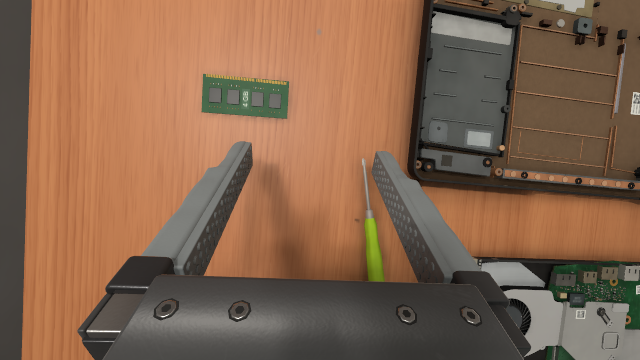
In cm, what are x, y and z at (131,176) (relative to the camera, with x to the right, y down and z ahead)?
(-15.0, -0.3, 19.8)

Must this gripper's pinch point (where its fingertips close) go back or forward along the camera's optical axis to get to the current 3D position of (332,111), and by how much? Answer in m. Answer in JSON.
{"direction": "forward", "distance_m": 0.041}

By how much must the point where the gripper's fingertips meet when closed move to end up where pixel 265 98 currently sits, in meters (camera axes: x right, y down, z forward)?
(-0.040, -0.051, 0.034)

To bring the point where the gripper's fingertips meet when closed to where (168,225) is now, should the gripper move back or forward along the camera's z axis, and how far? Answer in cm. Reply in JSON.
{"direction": "back", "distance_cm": 7.9}

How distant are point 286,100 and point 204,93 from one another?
6.5cm

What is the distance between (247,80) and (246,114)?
2.7cm

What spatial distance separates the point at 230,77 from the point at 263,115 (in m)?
0.039

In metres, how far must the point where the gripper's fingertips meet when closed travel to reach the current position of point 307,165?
0.042

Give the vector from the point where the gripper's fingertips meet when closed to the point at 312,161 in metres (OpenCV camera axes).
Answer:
(-0.002, -0.001, 0.041)

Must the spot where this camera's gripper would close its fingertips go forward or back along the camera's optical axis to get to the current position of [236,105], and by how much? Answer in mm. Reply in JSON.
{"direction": "forward", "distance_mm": 32}

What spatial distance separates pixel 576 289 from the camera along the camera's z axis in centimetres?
22.1

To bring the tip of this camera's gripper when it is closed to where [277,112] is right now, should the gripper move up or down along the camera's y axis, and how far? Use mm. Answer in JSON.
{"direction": "up", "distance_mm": 40}

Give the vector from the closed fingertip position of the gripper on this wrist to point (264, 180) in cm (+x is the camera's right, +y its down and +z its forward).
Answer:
(-4.2, 1.5, 3.9)

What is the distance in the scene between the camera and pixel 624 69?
0.739 ft

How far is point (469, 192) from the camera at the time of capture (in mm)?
221

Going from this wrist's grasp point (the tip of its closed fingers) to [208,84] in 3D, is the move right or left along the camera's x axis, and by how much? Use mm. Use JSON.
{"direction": "left", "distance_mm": 84}

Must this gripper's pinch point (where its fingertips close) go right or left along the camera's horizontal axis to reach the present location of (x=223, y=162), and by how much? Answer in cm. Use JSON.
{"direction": "left", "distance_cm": 4.7}

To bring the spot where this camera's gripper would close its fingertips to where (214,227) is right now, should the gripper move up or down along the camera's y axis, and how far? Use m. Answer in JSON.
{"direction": "down", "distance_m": 0.034}

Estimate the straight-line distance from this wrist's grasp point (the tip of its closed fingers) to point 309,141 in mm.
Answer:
44

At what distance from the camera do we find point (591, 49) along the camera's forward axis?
22.2 cm
